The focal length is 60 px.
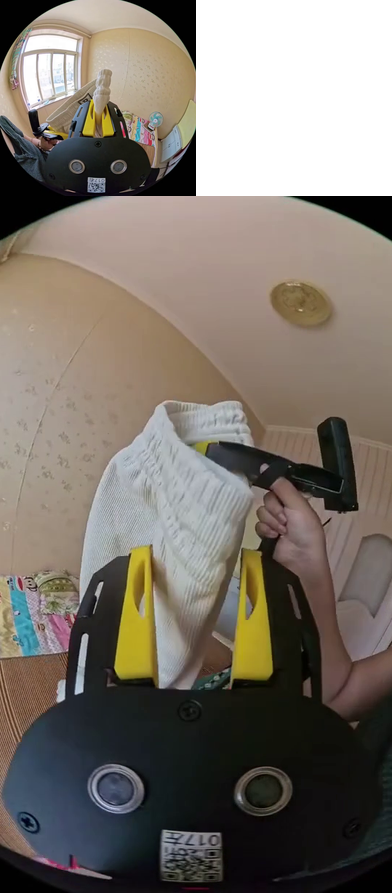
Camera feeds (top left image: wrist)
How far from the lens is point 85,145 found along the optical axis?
0.045 m

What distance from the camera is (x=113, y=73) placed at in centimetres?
130.3

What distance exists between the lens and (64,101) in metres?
1.132
